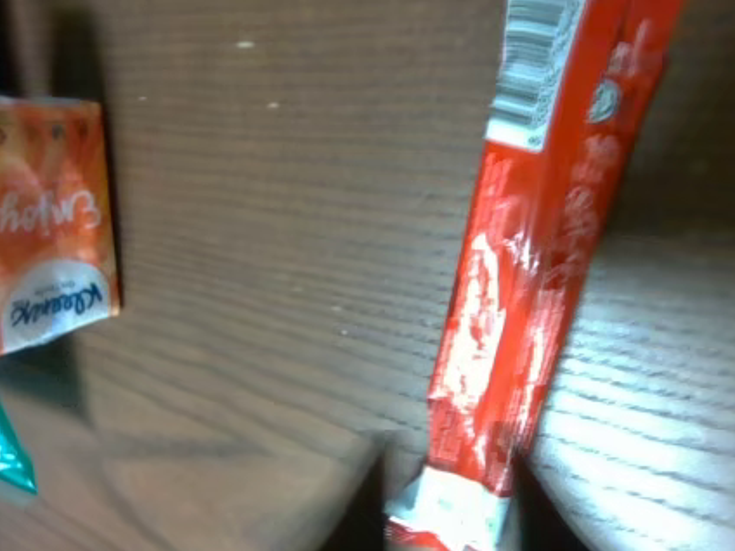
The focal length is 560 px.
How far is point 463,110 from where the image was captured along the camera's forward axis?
0.128m

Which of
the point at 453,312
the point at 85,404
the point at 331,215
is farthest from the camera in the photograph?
the point at 85,404

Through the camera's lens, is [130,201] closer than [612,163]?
No

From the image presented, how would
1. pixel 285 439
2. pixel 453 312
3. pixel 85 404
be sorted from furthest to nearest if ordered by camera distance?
pixel 85 404
pixel 285 439
pixel 453 312

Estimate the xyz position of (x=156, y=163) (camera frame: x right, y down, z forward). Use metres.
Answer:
(-0.065, -0.035, 0.184)

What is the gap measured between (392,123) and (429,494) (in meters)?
0.090

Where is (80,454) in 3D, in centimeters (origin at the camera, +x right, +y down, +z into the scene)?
(-12.1, 7.6, 25.5)

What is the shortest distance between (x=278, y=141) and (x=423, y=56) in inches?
1.92

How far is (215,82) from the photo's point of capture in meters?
0.163

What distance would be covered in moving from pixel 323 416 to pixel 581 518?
0.080m

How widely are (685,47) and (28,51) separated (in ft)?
0.668

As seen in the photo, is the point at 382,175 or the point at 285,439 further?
the point at 285,439

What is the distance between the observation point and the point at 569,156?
0.344 feet

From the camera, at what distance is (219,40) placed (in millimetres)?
159

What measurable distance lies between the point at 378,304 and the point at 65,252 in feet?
0.343

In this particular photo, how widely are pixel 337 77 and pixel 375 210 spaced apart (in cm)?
3.5

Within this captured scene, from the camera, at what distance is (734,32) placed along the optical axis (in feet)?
0.316

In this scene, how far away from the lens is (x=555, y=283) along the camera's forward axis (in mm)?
114

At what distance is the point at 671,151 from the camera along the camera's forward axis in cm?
10.7

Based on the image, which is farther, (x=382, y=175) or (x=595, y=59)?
(x=382, y=175)

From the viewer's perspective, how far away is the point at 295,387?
17.9 centimetres

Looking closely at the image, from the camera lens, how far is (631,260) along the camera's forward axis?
11.7 cm

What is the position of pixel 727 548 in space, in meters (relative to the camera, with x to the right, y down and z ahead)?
(0.084, 0.064, 0.122)
